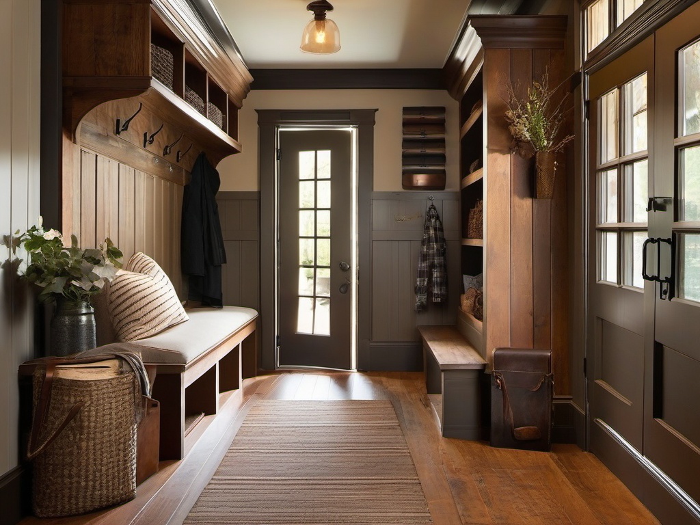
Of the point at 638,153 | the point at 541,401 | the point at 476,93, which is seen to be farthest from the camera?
the point at 476,93

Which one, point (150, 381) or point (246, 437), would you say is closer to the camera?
point (150, 381)

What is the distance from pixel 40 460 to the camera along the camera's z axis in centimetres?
239

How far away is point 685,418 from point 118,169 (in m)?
3.10

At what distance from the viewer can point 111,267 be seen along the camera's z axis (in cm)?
273

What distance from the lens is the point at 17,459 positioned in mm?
2494

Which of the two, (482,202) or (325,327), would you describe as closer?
(482,202)

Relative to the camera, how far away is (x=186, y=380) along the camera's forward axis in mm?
3029

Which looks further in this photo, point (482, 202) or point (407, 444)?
point (482, 202)

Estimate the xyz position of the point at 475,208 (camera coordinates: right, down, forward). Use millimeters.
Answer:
(924, -400, 4379)

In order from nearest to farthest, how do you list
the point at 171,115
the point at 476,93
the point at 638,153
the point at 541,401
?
the point at 638,153
the point at 541,401
the point at 171,115
the point at 476,93

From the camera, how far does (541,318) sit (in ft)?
11.4

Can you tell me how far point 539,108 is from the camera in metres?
3.32

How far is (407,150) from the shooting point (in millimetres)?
5207

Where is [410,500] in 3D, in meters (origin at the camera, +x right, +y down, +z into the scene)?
(0.27, 1.04, 2.61)

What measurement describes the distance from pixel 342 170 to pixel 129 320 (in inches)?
106

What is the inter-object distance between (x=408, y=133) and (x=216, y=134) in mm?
1783

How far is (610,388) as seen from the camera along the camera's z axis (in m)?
3.03

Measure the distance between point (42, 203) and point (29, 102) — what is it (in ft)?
1.46

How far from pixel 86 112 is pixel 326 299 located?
115 inches

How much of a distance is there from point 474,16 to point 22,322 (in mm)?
2812

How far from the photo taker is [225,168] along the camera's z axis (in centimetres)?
529

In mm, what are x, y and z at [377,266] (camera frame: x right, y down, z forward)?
(244, 33, 5250)
